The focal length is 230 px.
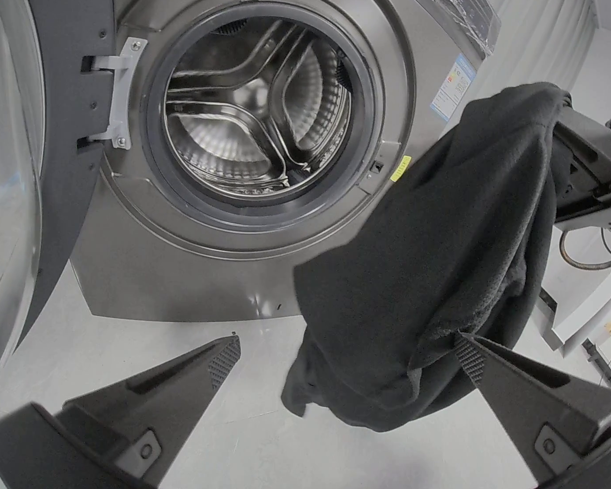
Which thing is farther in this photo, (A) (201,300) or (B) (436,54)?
(A) (201,300)

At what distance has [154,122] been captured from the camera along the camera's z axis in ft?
0.763

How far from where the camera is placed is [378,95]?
0.930ft

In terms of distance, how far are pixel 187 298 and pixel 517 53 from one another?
1.899 m

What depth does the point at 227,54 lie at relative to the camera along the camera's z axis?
0.399 metres

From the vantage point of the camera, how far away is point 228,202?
0.404 meters

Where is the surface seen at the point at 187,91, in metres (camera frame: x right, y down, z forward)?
(-0.285, -0.340, 0.435)

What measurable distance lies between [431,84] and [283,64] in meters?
0.342

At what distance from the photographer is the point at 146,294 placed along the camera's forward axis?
0.409m

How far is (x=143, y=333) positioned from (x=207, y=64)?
611 mm

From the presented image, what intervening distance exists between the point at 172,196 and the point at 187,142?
0.287m

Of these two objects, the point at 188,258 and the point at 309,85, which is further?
the point at 309,85

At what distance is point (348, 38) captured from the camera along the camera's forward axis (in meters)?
0.216

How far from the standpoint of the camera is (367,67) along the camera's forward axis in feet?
0.808

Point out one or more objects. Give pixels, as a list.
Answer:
- garment (440, 255)

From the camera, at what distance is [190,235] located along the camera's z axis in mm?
363

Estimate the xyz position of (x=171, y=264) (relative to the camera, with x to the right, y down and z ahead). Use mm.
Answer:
(-235, 38, 379)
